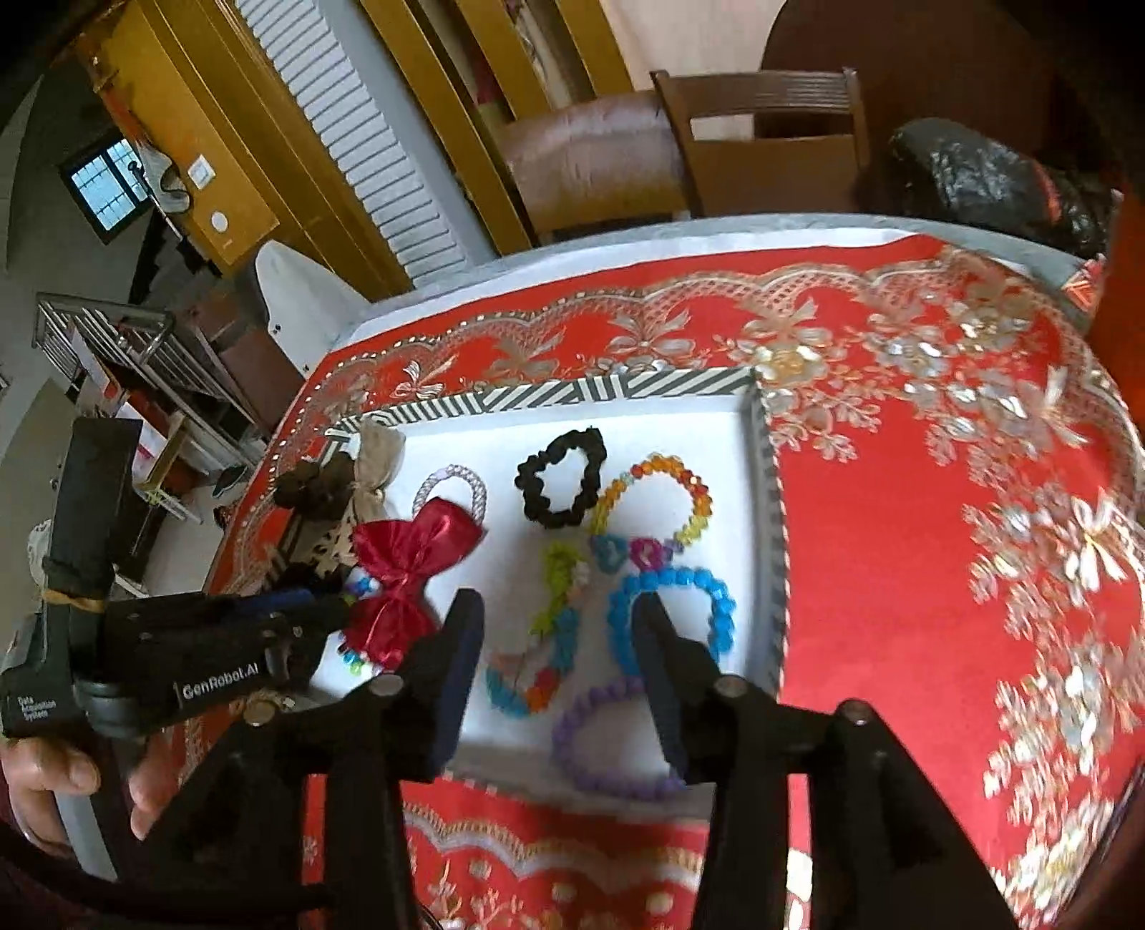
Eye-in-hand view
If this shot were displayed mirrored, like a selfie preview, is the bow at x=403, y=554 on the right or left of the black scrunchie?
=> Right.
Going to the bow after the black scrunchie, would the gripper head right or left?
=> Left.
